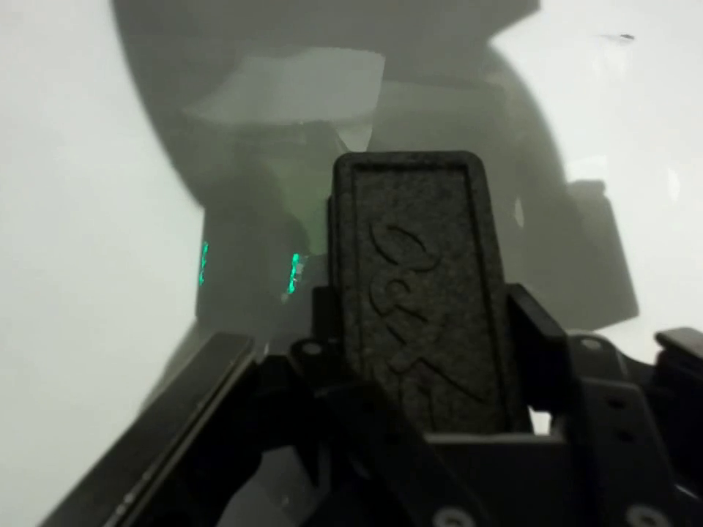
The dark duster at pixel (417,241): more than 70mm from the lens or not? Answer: Yes
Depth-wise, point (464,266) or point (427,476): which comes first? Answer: Point (427,476)
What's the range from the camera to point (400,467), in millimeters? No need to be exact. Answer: Approx. 79mm
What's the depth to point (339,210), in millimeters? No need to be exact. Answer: Approx. 166mm
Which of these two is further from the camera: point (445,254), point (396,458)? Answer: Point (445,254)
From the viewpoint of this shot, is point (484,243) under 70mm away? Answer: No
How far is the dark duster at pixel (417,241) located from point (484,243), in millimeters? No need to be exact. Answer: Approx. 20mm
